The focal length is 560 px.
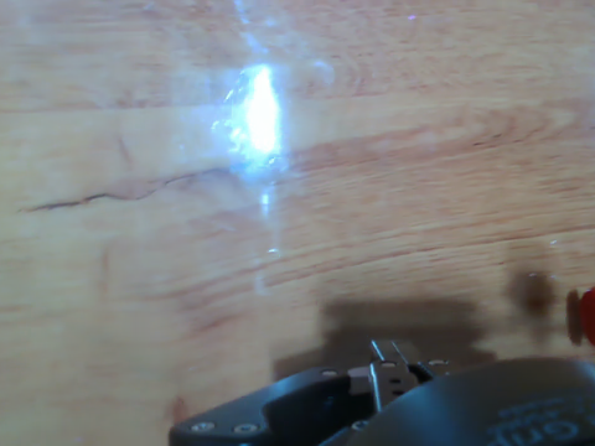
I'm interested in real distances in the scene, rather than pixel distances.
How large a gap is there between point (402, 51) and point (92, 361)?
27.1 cm

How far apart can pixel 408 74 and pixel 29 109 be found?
0.760ft

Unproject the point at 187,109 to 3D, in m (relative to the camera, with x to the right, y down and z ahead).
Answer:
(-0.067, -0.069, 0.343)

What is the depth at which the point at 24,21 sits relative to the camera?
33.8 cm

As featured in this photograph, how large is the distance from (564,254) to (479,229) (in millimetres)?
56

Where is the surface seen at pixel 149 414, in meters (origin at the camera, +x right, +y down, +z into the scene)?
(-0.093, 0.120, 0.352)

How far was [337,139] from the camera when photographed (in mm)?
347

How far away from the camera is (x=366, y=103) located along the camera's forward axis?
346 millimetres

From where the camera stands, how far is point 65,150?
34.2 centimetres

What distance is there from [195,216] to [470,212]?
172 mm

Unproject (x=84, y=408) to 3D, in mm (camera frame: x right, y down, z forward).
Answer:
(-133, 116, 350)

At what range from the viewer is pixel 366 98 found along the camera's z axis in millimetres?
346

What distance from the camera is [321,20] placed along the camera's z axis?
1.127 ft

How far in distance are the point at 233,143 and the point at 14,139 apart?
0.434 ft

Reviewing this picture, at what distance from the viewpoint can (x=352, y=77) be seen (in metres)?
0.345

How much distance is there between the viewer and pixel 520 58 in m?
0.348

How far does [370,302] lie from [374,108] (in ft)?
0.398

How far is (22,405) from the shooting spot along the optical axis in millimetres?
350
